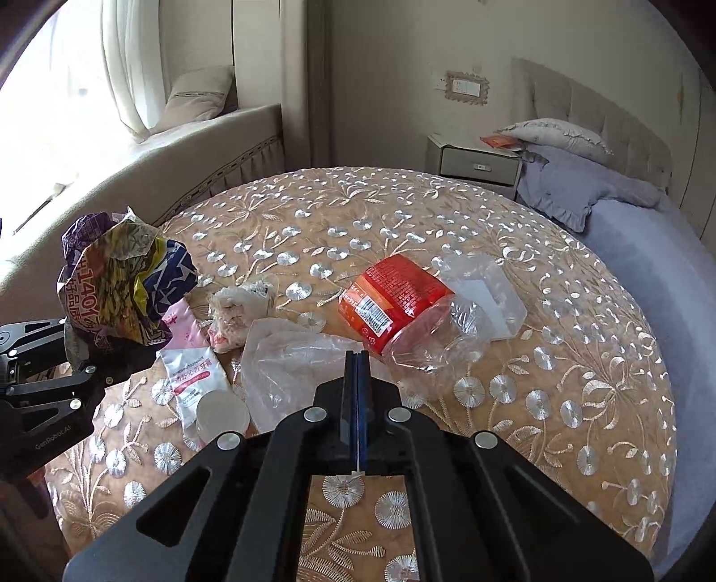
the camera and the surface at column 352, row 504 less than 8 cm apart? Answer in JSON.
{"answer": false}

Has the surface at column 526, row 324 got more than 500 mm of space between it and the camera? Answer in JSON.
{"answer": false}

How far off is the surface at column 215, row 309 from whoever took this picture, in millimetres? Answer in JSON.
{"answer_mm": 170}

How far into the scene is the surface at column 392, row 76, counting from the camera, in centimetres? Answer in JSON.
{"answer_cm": 118.4}

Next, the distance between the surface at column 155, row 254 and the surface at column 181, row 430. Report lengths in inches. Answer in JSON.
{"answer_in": 4.8}

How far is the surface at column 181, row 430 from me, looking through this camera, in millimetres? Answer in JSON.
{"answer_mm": 147}

